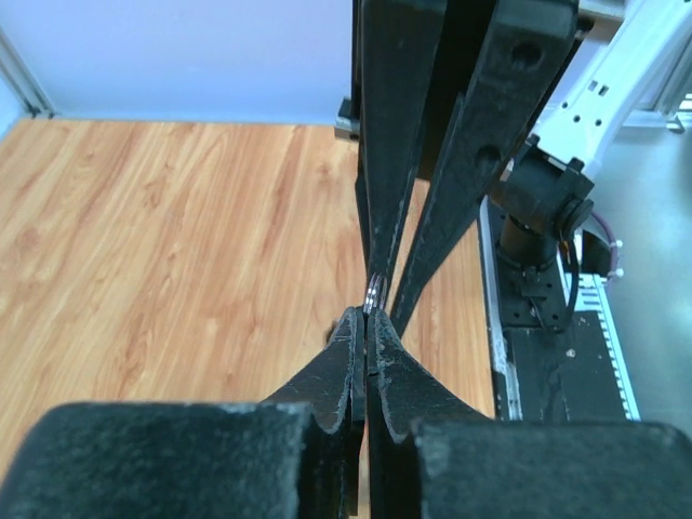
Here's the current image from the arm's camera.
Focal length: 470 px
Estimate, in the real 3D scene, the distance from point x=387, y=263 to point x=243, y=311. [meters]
Somewhere around 0.382 m.
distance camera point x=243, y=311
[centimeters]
The depth is 51.9 cm.
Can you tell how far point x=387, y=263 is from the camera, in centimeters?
The depth is 16.2 cm.
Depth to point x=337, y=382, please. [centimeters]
About 8.8 cm.
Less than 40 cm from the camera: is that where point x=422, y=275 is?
Yes
